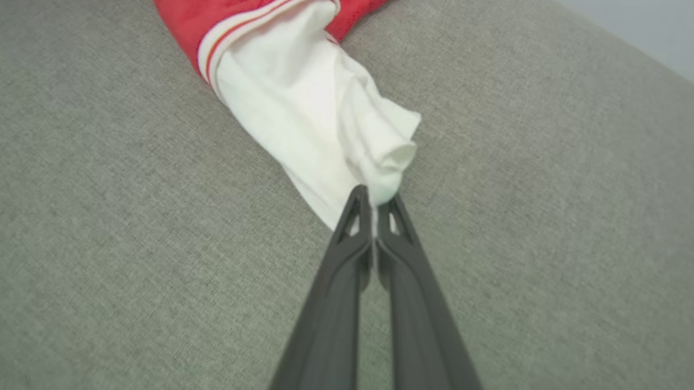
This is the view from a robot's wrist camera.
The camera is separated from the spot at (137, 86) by 0.176 m.
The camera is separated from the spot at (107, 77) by 0.177 m.
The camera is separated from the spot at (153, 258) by 0.150 m.
